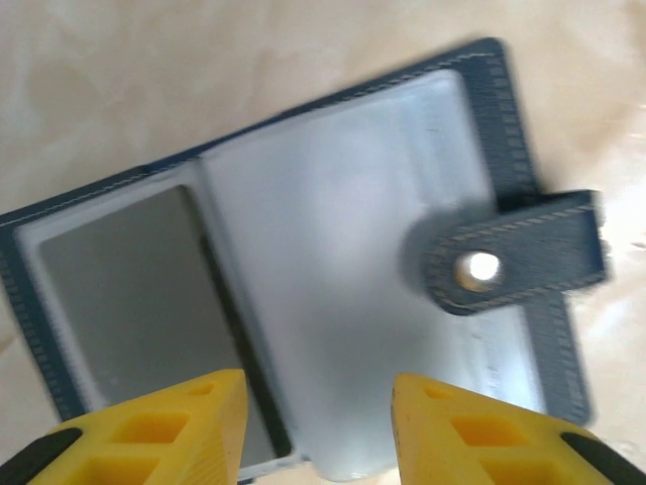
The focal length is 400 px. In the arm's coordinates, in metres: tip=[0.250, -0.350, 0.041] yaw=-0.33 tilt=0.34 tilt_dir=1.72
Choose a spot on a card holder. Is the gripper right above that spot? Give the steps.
Card holder: at (303, 253)
Going straight down, the gripper lands at: (330, 357)
Error right in the image ≈ -0.008 m
Error up in the image ≈ 0.030 m
Image right, in the arm's axes = (cos(yaw), sin(yaw)) = (cos(-0.33), sin(-0.33)) = (0.946, -0.324)
Image up, in the arm's axes = (-sin(yaw), cos(yaw)) = (0.324, 0.946)
Move = error right · image right + error up · image up = -0.008 · (0.946, -0.324) + 0.030 · (0.324, 0.946) = (0.002, 0.031) m
New position = tip + move = (0.250, -0.350) + (0.002, 0.031) = (0.252, -0.319) m
Distance to move = √(0.002² + 0.031²) = 0.031 m
Lined up (within 0.02 m)? 0.031 ≥ 0.02, so no
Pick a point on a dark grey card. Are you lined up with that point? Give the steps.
Dark grey card: at (121, 293)
Going straight down, the gripper lands at: (330, 357)
Error right in the image ≈ -0.064 m
Error up in the image ≈ 0.016 m
Image right, in the arm's axes = (cos(yaw), sin(yaw)) = (cos(-0.33), sin(-0.33)) = (0.946, -0.324)
Image up, in the arm's axes = (-sin(yaw), cos(yaw)) = (0.324, 0.946)
Move = error right · image right + error up · image up = -0.064 · (0.946, -0.324) + 0.016 · (0.324, 0.946) = (-0.055, 0.036) m
New position = tip + move = (0.250, -0.350) + (-0.055, 0.036) = (0.195, -0.314) m
Distance to move = √((-0.055)² + 0.036²) = 0.066 m
Lined up (within 0.02 m)? 0.066 ≥ 0.02, so no
